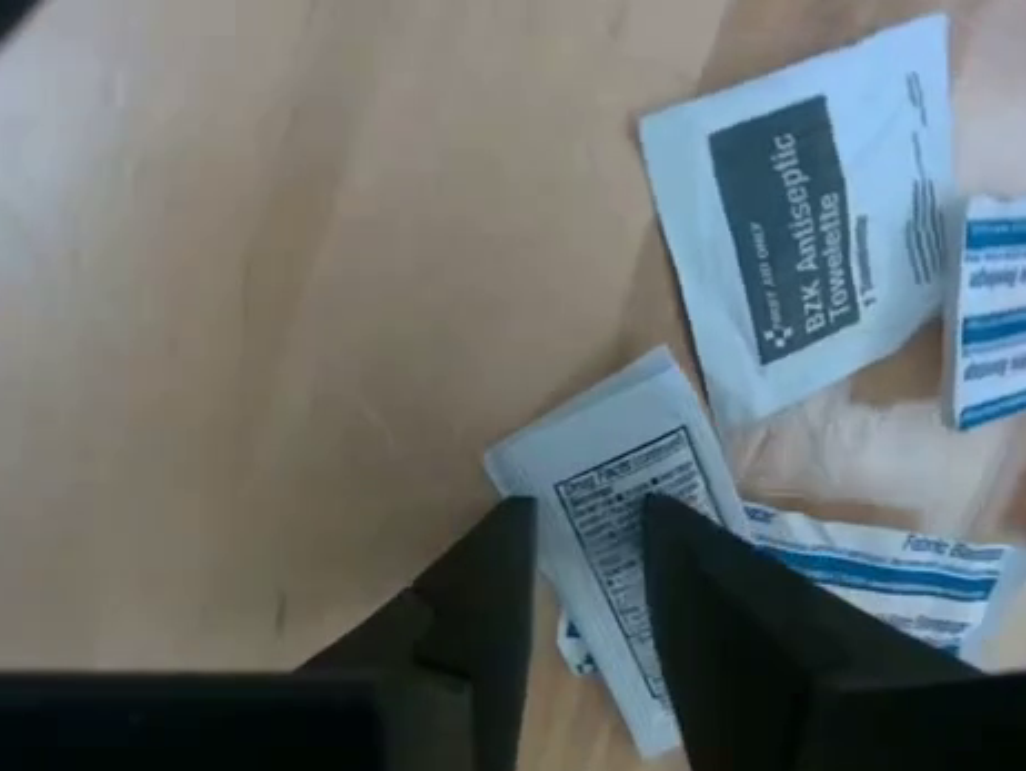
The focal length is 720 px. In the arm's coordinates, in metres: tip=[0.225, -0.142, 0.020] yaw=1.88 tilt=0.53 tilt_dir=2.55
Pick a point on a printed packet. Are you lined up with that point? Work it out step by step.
Printed packet: pixel (614, 509)
Spot straight below the gripper: (591, 532)
Gap right in the picture ~ 0.003 m
Gap up in the picture ~ 0.003 m
Picture right, in the arm's axes = (cos(yaw), sin(yaw)) = (cos(1.88), sin(1.88)) = (-0.304, 0.953)
Picture up, in the arm's axes = (-sin(yaw), cos(yaw)) = (-0.953, -0.304)
Move = gap right * picture right + gap up * picture up = 0.003 * (-0.304, 0.953) + 0.003 * (-0.953, -0.304) = (-0.004, 0.002) m
Goal = tip + move = (0.225, -0.142) + (-0.004, 0.002) = (0.221, -0.140) m
Length of the move = sqrt((-0.004)**2 + 0.002**2) = 0.004 m
Lined up (within 0.02 m)? 0.004 < 0.02, so yes
